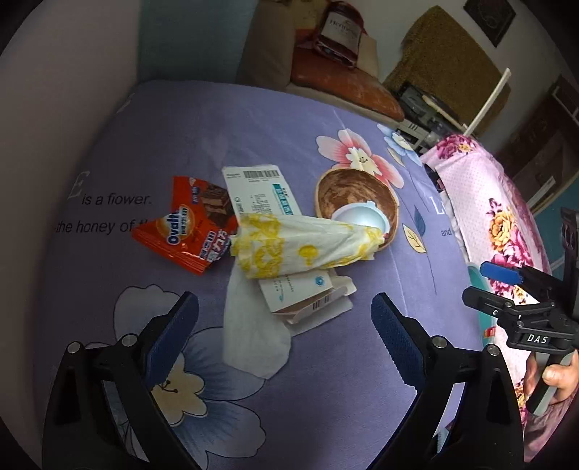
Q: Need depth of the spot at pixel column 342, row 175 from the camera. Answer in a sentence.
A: From the lens, the spot at pixel column 342, row 175 is about 0.246 meters away.
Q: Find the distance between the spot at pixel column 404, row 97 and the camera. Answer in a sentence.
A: Looking through the camera, the spot at pixel column 404, row 97 is about 1.339 meters away.
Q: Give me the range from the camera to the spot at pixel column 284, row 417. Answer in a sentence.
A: The z-distance from the camera to the spot at pixel column 284, row 417 is 0.135 meters.
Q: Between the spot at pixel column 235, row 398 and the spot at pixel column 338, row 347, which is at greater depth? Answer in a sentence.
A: From the camera's viewpoint, the farther of the spot at pixel column 235, row 398 and the spot at pixel column 338, row 347 is the spot at pixel column 338, row 347.
